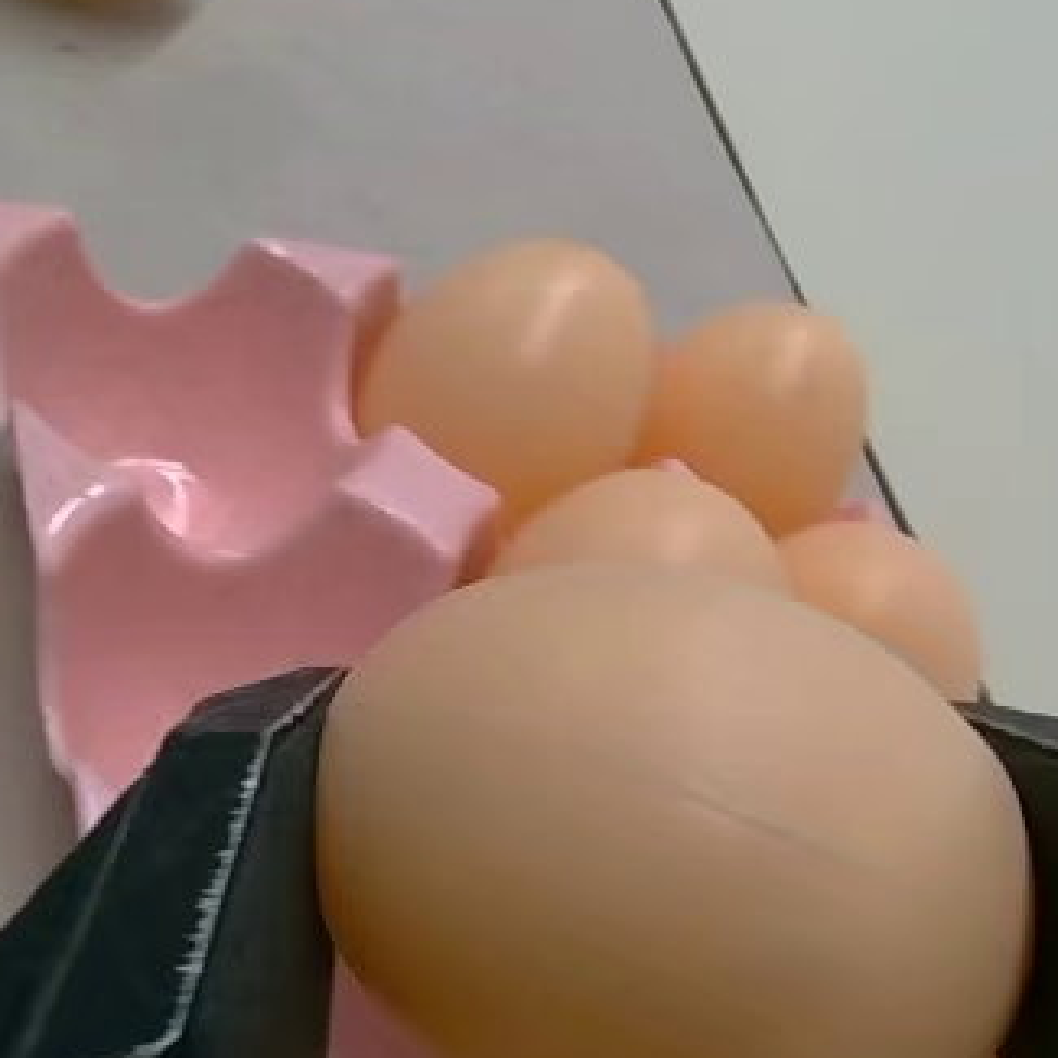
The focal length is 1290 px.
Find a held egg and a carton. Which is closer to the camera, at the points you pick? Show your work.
Held egg: pixel (672, 867), depth ≈ 7.4 cm
Carton: pixel (187, 496), depth ≈ 17.3 cm
Compare the depths: 7.4 < 17.3
Closer to the camera: held egg
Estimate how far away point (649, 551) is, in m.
0.147
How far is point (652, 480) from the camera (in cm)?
15.8
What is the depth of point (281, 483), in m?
0.173
